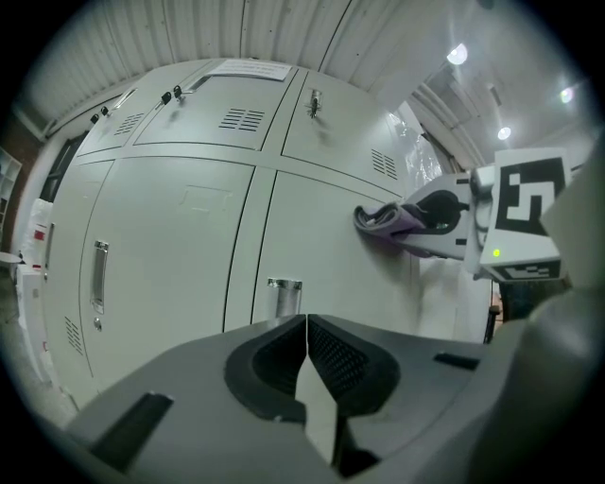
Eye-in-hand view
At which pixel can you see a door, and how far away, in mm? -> (331,254), 189 mm
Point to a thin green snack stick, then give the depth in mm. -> Not in the image.
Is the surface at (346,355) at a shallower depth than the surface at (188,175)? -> Yes.
